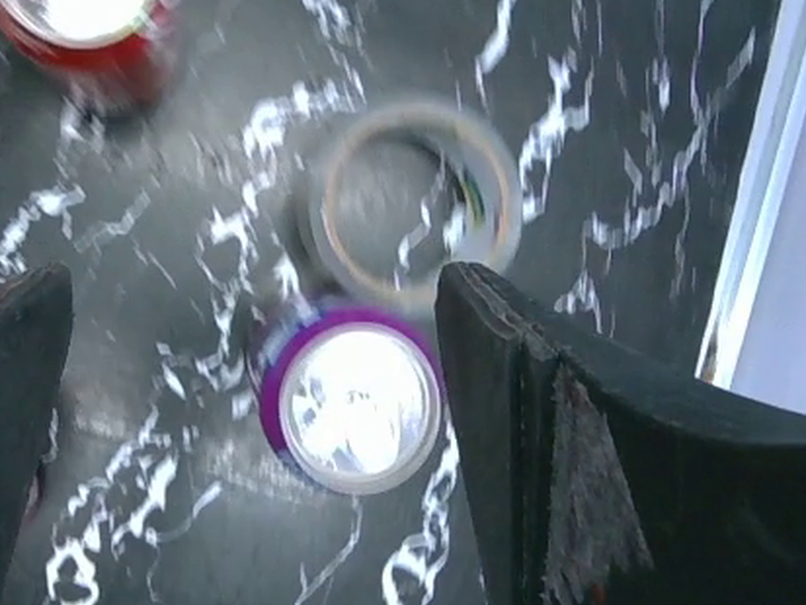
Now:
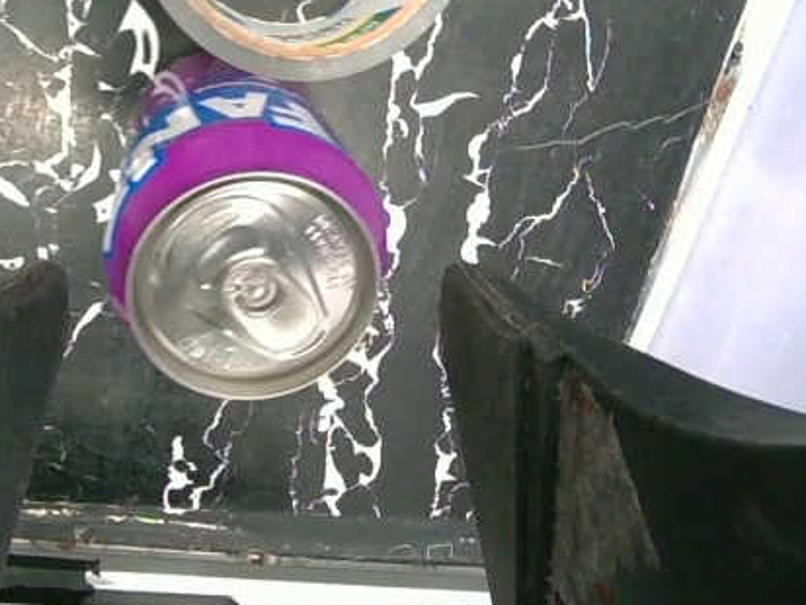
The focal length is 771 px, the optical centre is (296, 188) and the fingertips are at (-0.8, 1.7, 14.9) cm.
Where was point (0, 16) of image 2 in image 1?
[197, 257]
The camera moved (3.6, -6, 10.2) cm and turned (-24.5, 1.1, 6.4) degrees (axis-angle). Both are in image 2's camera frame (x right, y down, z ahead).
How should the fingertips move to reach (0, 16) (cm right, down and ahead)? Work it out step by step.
In image 1: (197, 257)
Lens distortion: small
With the camera's turn undone = (197, 257) rotated by (24.5, -1.1, -6.4) degrees = (166, -70)
Parallax in x = 166 - 0 = 166 px
Pixels from centre = 166 - 296 = -130 px
Depth = (focal length × move right - pixels from centre × move ahead) / parallax = (771 × 3.6 - (-130) × 10.2) / 166 = (2775.6 - (-1326)) / 166 = 4101.6 / 166 = 24.7 cm
Right of the camera = (x - centre x) × depth / focal length = (0 - 296) × 24.7 / 771 = -9.5 cm
Down from the camera = (y - centre y) × depth / focal length = (16 - 188) × 24.7 / 771 = -5.5 cm
Offset = (right, down, depth) - fingertips = (-9.5, -5.5, 24.7) - (-0.8, 1.7, 14.9) = (-8.7, -7.2, 9.8) cm
Would the fingertips close on that exact spot? no
